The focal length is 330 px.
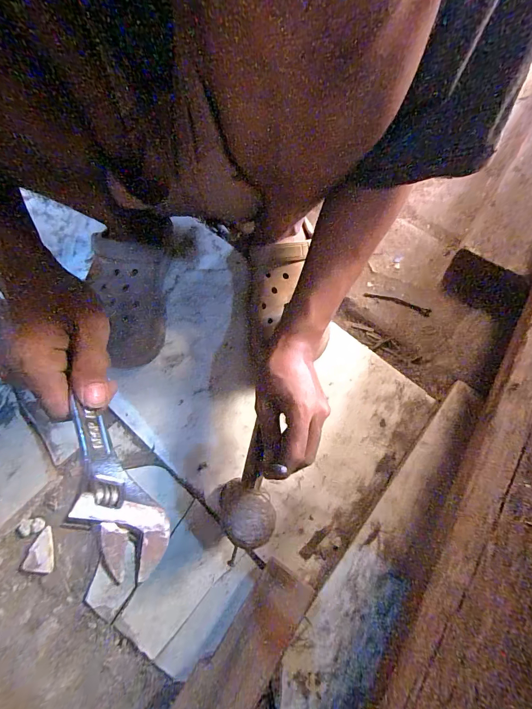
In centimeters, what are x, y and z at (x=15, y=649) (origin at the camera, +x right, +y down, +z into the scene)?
(-27.4, 32.3, 36.6)

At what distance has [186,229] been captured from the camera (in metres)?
0.566

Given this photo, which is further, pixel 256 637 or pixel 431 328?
pixel 431 328

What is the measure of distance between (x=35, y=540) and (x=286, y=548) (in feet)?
0.972

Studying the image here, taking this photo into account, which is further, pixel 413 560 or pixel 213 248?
pixel 213 248

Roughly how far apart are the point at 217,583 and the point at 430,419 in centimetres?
33.6

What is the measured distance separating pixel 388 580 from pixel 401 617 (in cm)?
3.5

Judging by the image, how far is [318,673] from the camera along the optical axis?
1.153 feet

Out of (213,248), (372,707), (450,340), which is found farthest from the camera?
(213,248)

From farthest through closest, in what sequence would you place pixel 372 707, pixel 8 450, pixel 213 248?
pixel 213 248
pixel 8 450
pixel 372 707

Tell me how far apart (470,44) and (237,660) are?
1.861ft

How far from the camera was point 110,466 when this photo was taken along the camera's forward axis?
0.660 feet

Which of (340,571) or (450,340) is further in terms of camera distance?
(450,340)

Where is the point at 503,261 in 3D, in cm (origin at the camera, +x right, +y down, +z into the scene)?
(35.0, -13.7, 49.3)

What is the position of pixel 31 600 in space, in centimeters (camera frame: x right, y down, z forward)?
(-26.6, 28.0, 38.0)

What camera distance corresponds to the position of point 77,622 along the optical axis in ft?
1.216

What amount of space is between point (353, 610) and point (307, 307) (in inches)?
13.30

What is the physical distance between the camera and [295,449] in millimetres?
281

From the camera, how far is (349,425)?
1.509ft

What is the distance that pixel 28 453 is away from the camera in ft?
1.407

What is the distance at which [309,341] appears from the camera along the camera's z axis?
0.350 metres

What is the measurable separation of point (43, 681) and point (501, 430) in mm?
518

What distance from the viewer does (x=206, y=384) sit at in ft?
1.549
